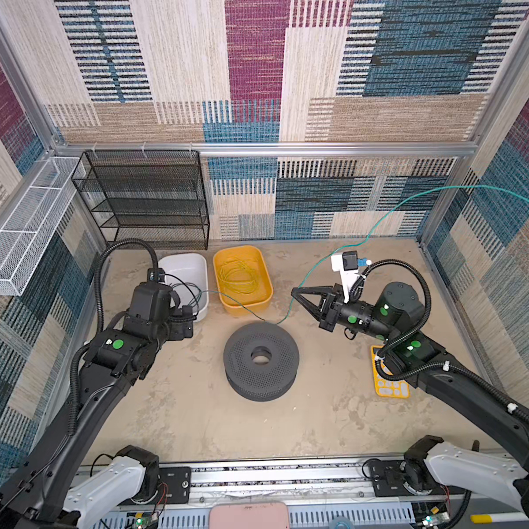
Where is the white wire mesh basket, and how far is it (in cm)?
(6, 269), 70.9 cm
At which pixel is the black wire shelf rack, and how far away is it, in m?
(144, 199), 1.130 m
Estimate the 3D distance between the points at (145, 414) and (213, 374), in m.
0.195
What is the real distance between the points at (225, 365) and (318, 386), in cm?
26.1
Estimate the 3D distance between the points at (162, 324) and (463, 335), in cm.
92.9
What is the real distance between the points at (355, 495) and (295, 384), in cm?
27.4
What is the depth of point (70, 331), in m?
1.039
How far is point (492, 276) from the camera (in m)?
0.942
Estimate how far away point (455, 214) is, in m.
1.102
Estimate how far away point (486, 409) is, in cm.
47.5
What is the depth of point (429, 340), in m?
0.580
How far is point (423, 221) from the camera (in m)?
1.232
